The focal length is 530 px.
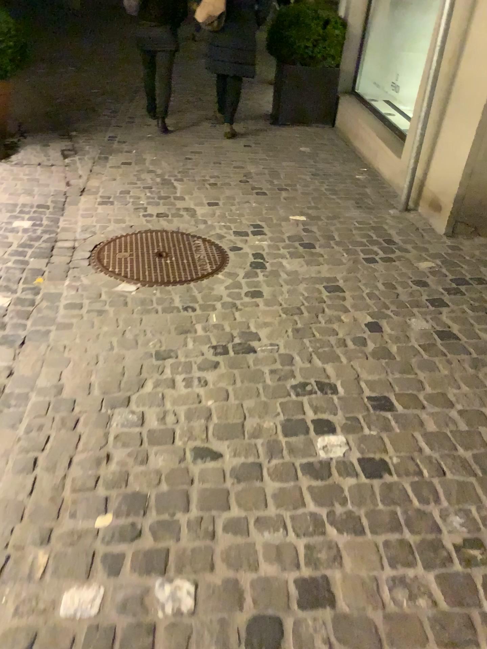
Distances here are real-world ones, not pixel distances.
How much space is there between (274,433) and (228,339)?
0.57 metres

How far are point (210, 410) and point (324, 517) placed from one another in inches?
21.3

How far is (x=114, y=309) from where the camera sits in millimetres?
2391

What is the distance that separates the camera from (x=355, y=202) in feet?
12.6

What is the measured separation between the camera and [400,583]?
4.28ft

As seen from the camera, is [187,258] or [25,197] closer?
[187,258]

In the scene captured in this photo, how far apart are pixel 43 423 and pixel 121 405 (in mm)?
257

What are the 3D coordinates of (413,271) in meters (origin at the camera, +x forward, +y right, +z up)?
(2.86, 0.91, 0.25)

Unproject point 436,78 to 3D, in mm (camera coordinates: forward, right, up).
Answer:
(3299, 1195, 1474)

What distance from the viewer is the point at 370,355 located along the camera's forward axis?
214 centimetres

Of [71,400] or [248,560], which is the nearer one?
[248,560]

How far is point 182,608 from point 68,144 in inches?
171

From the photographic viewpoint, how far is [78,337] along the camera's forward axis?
2191 mm

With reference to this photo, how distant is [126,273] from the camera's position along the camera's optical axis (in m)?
2.70

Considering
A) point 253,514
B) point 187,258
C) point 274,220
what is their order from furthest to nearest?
point 274,220
point 187,258
point 253,514

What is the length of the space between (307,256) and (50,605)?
219 centimetres

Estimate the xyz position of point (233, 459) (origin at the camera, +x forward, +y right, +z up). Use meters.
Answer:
(1.64, -0.03, -0.43)

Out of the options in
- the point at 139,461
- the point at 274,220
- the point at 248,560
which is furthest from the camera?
the point at 274,220

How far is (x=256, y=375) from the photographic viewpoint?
2.00 meters

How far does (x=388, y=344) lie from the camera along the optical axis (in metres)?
2.21

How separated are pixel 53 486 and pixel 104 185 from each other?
279cm

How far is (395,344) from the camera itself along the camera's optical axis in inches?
87.0
